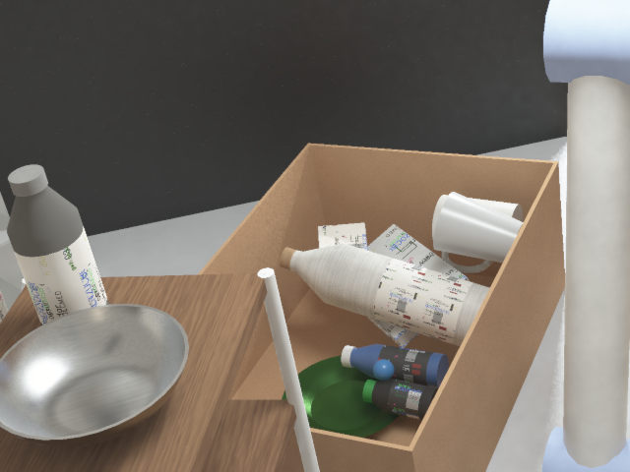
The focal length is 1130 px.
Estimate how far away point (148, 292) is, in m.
1.042
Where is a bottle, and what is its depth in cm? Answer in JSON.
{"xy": [389, 290], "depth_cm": 152.4}
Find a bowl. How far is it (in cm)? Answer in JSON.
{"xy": [91, 375], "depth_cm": 94.5}
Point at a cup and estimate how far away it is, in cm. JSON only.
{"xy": [474, 229], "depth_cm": 152.6}
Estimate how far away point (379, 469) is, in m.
1.222
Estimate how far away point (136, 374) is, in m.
0.936
